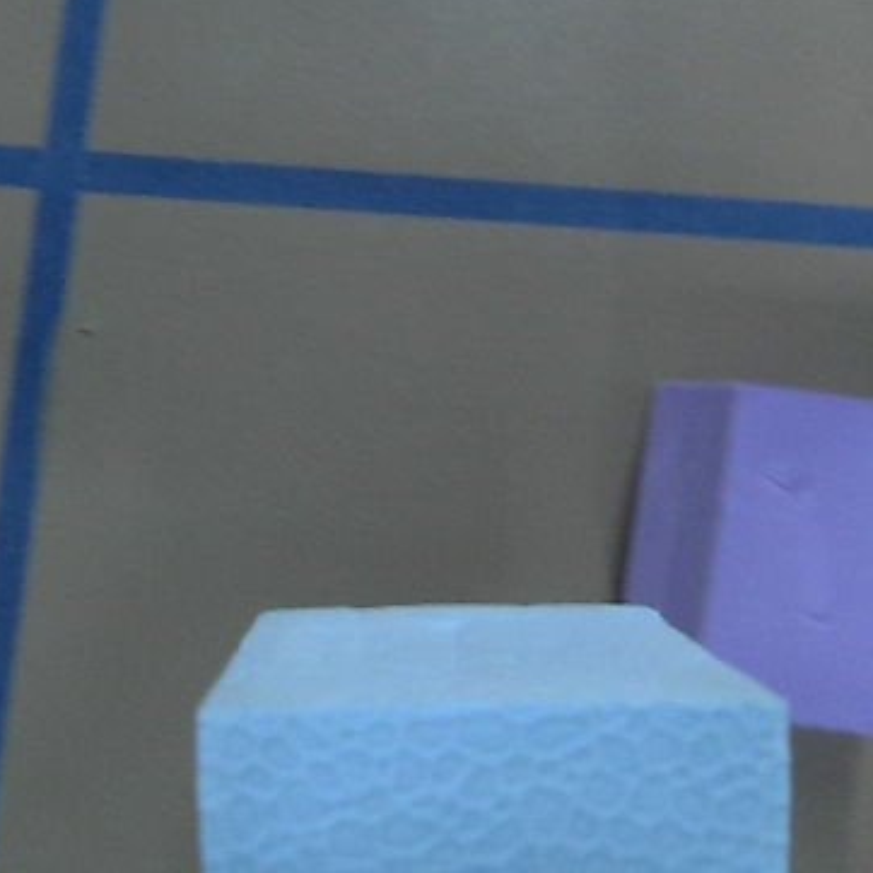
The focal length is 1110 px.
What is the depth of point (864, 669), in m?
0.199
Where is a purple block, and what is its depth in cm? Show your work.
Location: (847, 546)
Edge pixels: (818, 728), (861, 400)
Size in pixels = sqrt((861 - 818)^2 + (728 - 400)^2) = 331 px
Actual size ≈ 5.9 cm
Distance = focal length * actual size / size in pixels = 1110 * 5.9 / 331 = 19.8 cm
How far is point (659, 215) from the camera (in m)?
0.257
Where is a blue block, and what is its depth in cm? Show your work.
Location: (548, 739)
Edge pixels: (198, 739), (787, 739)
Size in pixels = 787 - 198 = 589 px
Actual size ≈ 5.5 cm
Distance = focal length * actual size / size in pixels = 1110 * 5.5 / 589 = 10.4 cm
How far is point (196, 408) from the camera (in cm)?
25.3
